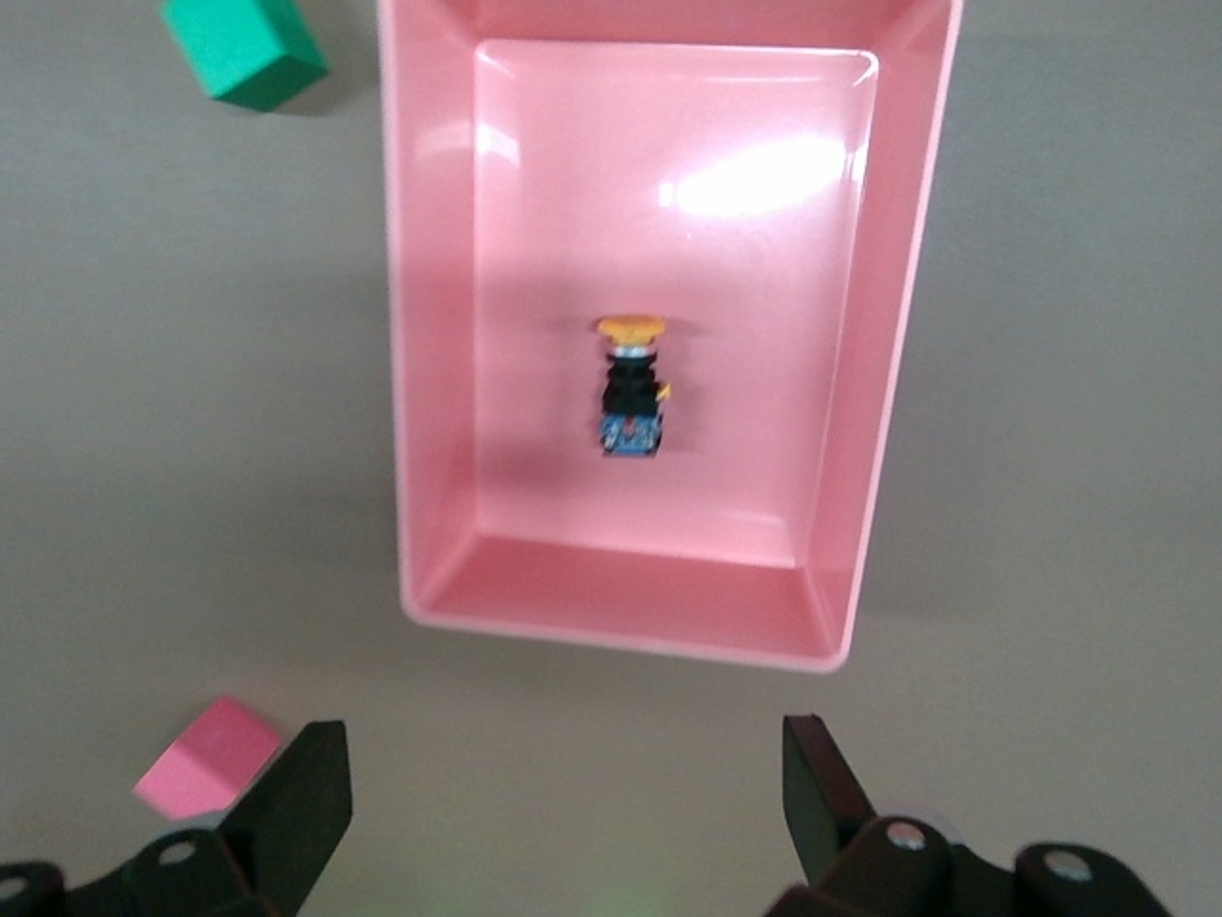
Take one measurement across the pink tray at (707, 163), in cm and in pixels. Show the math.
True size ~ 24.1 cm
Opposite edges: (394, 335), (902, 335)
Apparent size = 902 - 394 = 508 px
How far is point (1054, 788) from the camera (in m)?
0.499
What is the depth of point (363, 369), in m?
0.476
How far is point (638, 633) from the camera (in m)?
0.405
